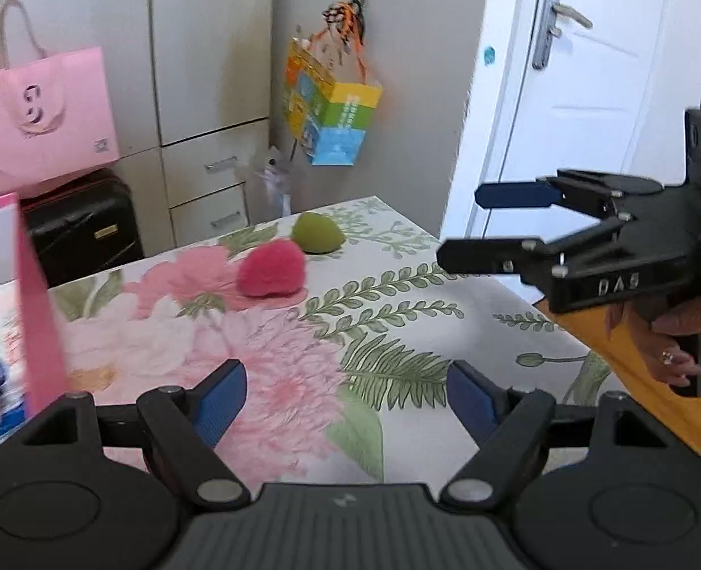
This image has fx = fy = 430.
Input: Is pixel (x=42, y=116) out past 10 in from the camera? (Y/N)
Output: Y
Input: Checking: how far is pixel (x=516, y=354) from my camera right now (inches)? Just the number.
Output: 11.3
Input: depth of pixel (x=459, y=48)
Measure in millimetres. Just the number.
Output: 522
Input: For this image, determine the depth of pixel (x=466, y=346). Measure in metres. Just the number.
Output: 0.289
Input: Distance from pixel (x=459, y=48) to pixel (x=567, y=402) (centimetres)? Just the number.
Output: 49.1
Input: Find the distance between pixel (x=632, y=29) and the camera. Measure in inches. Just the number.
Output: 26.7
